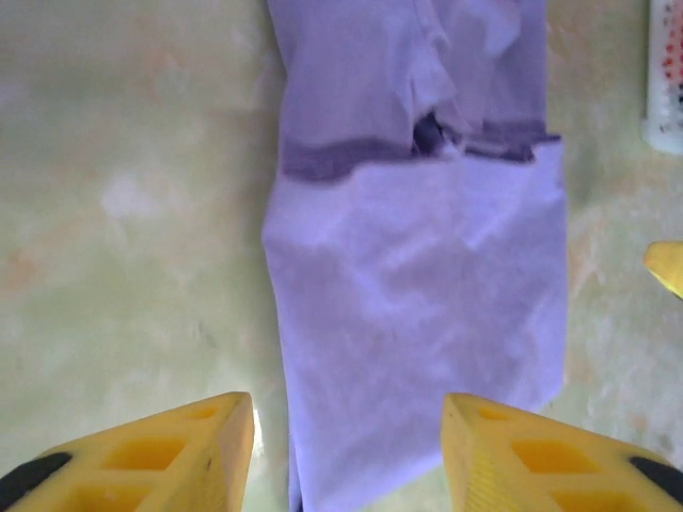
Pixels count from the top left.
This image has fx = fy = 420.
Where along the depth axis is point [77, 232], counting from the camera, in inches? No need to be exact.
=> 6 inches
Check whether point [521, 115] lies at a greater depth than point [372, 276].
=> Yes
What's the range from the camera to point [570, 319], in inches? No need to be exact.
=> 14 inches
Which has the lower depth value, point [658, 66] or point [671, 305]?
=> Point [658, 66]
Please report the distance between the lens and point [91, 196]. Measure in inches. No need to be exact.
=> 6 inches
